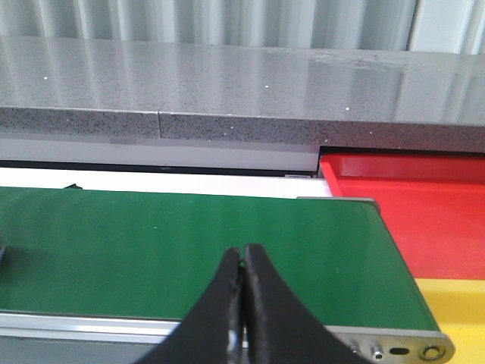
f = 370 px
To centre the yellow tray at pixel (x=455, y=301) by extending the frame, which side should I extend, right or left?
right
Say the green conveyor belt at pixel (x=133, y=254) is blown leftward. Does it drift toward the edge or the middle of the image?
the edge
If the gripper was sweeping leftward in the camera view to line up with the green conveyor belt at pixel (x=133, y=254) and stopped now, which describes its error, stopped short or overshot?
stopped short
